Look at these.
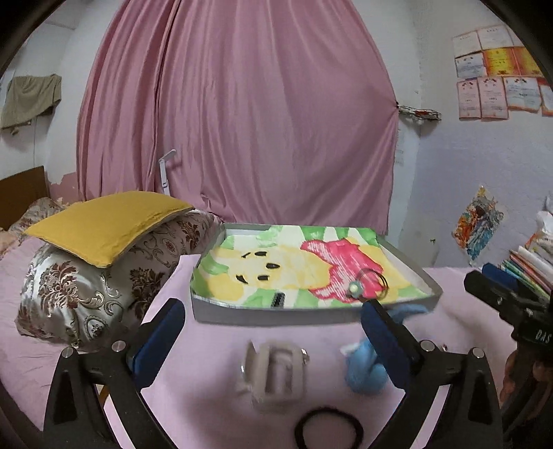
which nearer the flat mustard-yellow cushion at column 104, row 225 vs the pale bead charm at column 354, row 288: pale bead charm
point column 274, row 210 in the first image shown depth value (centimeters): 136.1
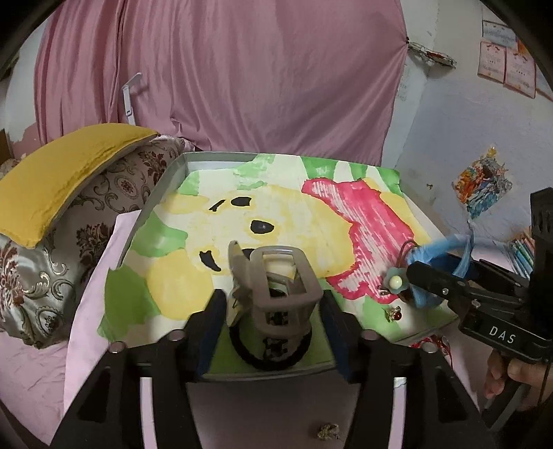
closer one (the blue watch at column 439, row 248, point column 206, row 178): blue watch at column 439, row 248
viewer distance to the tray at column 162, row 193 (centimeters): 18.7
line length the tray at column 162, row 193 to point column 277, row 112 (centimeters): 103.5
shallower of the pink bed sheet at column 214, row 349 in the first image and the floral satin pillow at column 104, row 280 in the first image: pink bed sheet
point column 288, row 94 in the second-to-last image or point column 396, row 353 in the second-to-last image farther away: point column 288, row 94 in the second-to-last image
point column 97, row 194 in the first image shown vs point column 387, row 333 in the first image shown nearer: point column 387, row 333 in the first image shown
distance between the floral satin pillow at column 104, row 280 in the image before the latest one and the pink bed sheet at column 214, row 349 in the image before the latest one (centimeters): 40.1
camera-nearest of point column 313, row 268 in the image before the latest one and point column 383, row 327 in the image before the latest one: point column 383, row 327 in the image before the latest one
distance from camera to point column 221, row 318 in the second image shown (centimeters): 9.4
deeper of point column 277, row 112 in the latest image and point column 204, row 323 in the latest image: point column 277, row 112 in the latest image
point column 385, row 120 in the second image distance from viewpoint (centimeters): 103.0
